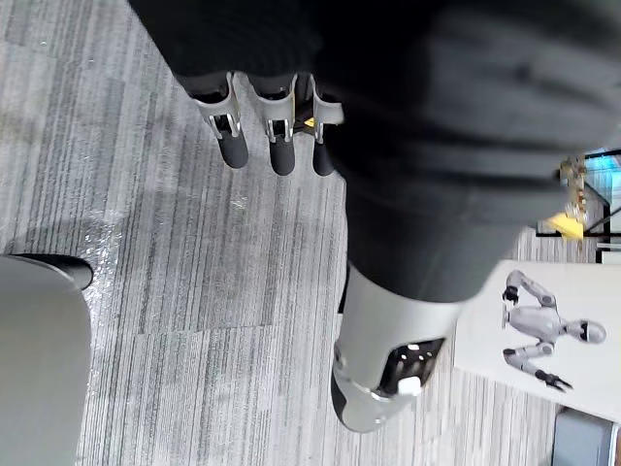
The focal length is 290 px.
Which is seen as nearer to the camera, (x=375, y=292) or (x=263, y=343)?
(x=375, y=292)

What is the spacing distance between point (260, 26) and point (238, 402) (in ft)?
2.380

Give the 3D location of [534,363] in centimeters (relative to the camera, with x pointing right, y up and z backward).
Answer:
(69.3, -39.4, -93.8)

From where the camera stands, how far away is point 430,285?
0.068 m

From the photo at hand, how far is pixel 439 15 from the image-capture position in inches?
1.51

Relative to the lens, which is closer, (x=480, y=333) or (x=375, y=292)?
(x=375, y=292)

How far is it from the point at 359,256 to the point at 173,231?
1.819ft

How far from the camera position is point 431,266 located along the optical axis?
0.063m

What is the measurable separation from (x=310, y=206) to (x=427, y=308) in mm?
677

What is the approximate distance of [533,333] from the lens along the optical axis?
953 mm

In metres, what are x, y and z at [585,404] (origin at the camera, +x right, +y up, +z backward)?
(0.764, -0.468, -0.824)

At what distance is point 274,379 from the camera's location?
691 mm

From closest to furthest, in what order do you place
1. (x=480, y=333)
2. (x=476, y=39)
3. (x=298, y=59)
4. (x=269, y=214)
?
(x=476, y=39) < (x=298, y=59) < (x=269, y=214) < (x=480, y=333)

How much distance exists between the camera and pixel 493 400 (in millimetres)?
1381

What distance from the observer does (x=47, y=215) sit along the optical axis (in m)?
0.445

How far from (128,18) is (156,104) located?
14.3cm

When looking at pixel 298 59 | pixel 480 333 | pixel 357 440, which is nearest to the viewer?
pixel 298 59

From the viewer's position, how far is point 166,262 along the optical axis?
0.543 metres

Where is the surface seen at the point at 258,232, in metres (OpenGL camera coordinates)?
(-0.140, 0.022, -0.655)

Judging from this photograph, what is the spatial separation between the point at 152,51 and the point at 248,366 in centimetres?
65.1

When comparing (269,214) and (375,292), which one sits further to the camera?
(269,214)

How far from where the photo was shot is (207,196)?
0.582 m
